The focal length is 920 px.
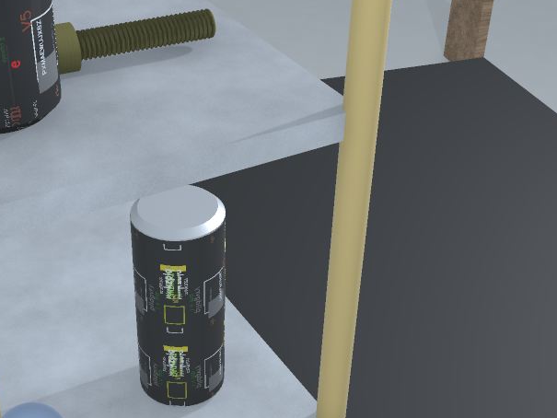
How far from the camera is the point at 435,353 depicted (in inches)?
25.19

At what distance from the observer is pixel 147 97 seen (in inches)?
17.66

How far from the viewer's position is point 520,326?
26.26 inches

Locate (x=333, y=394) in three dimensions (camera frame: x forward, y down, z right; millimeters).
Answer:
(541, 109, 32)

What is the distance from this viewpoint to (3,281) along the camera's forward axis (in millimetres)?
661

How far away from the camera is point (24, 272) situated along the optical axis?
671mm

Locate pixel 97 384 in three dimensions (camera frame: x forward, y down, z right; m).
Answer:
(0.579, 0.111, -0.114)

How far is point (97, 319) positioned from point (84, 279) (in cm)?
4.7

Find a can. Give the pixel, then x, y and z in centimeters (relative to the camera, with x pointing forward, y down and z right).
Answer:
(179,294), at (51.1, 4.7, -5.5)

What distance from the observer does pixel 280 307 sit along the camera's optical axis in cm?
67.4

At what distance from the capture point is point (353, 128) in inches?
17.45

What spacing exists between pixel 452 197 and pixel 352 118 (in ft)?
1.264

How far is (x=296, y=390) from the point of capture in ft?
1.909

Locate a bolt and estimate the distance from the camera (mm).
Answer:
(129, 37), 469 mm

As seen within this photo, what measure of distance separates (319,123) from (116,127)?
0.095m

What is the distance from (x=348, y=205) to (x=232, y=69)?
0.305 ft
